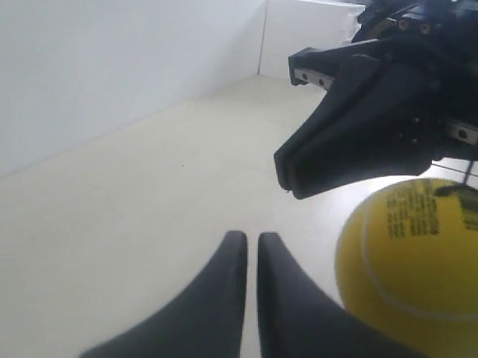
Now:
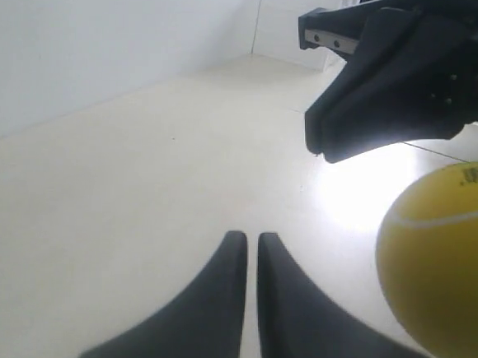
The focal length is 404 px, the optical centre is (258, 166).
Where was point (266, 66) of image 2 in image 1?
[273, 86]
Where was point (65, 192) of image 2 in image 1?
[76, 224]
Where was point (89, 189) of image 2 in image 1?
[100, 220]
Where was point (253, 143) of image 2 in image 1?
[261, 166]
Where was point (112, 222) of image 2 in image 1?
[122, 254]
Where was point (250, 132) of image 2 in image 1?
[258, 155]
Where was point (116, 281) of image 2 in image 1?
[127, 315]
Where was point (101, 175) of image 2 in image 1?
[112, 205]
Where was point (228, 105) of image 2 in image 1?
[236, 128]
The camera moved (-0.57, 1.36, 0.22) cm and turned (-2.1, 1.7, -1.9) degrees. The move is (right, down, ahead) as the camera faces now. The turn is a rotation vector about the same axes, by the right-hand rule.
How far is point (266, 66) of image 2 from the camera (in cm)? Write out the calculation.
Match in image 1: (273, 86)
Lens distortion: small
With the camera's turn undone = (273, 86) rotated by (2.1, -1.7, 1.9) degrees = (264, 71)
Parallax in y = 71 - 66 = 5 px, too small to triangulate
Estimated depth ≈ 112.7 cm
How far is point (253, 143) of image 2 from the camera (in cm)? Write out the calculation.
Match in image 1: (261, 166)
Lens distortion: small
With the camera's turn undone = (261, 166) rotated by (2.1, -1.7, 1.9) degrees = (249, 151)
Parallax in y = 151 - 143 = 8 px, too small to triangulate
Estimated depth ≈ 66.8 cm
